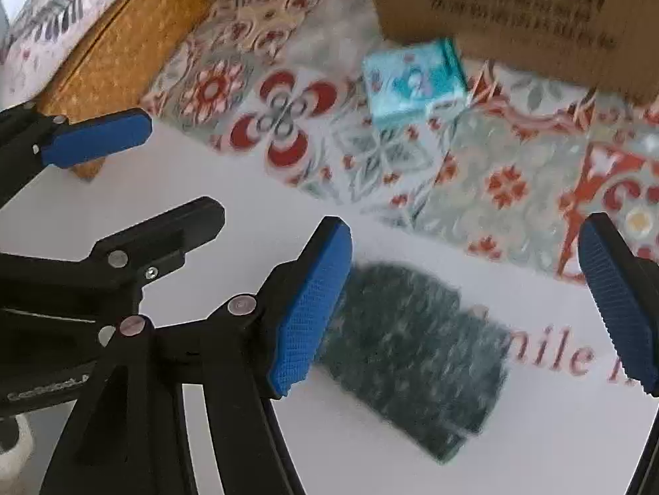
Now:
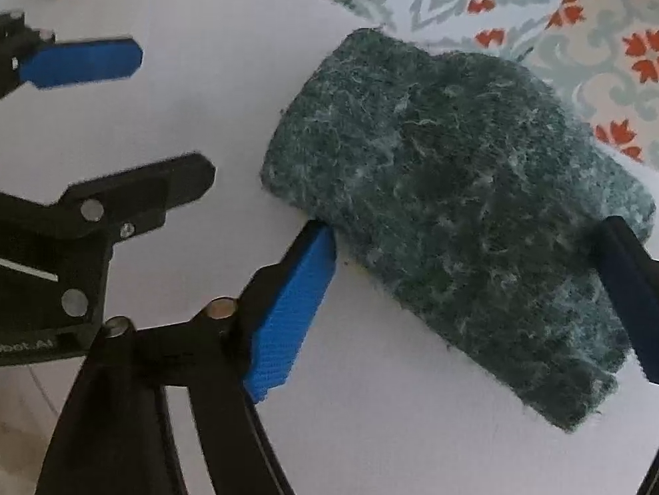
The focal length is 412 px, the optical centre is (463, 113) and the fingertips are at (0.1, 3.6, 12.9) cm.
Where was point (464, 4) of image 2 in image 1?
[381, 179]
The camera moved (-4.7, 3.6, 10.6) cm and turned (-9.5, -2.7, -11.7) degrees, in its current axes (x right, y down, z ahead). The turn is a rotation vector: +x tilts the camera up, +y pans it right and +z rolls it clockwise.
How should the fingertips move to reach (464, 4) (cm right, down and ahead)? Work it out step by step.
Same point in image 1: (381, 179)
Lens distortion: small
With the camera's turn undone = (381, 179) rotated by (9.5, 2.7, 11.7) degrees = (397, 95)
Shift in y = 95 - 4 = 91 px
Pixels from centre = 95 - 113 = -18 px
Depth = (focal length * move down - pixels from centre * move ahead) / shift = (412 * 3.6 - (-18) * 10.6) / 91 = (1483.2 - (-190.8)) / 91 = 1674 / 91 = 18.4 cm
Right of the camera = (x - centre x) * depth / focal length = (464 - 463) * 18.4 / 412 = 0.0 cm
Down from the camera = (y - centre y) * depth / focal length = (4 - 113) * 18.4 / 412 = -4.9 cm
Offset = (right, down, depth) - fingertips = (0.0, -4.9, 18.4) - (0.1, 3.6, 12.9) = (-0.1, -8.5, 5.5) cm
Between the fingers? no
